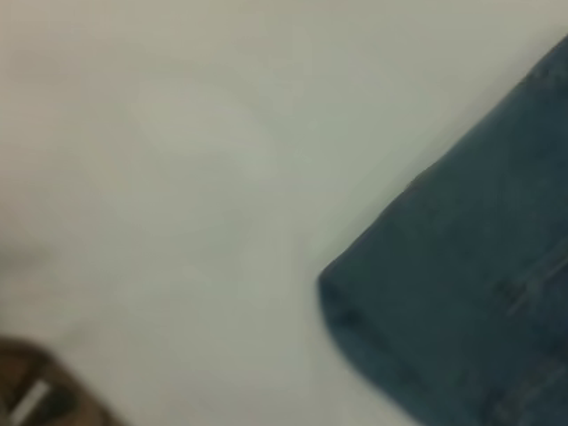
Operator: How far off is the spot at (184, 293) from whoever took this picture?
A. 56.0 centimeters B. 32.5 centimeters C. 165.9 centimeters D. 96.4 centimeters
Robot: A
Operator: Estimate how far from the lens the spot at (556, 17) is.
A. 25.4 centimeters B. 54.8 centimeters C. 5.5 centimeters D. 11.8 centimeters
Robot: B
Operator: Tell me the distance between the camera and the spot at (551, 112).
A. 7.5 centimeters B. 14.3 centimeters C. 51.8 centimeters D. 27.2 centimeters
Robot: C
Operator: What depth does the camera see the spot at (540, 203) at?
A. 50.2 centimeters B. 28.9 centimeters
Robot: A
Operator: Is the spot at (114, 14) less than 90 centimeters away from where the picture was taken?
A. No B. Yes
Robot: B
